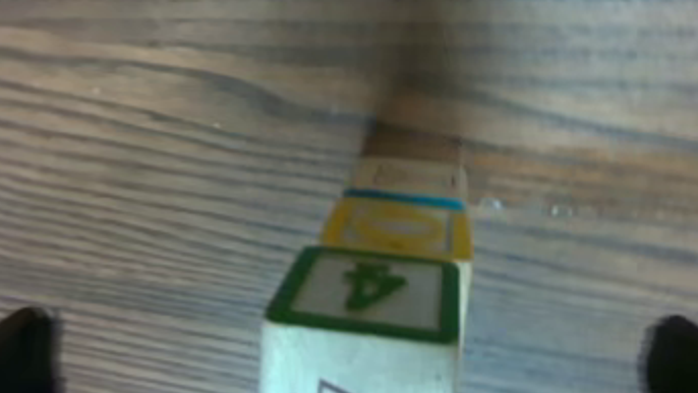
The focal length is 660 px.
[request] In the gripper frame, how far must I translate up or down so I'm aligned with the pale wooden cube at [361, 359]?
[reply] down 1 mm
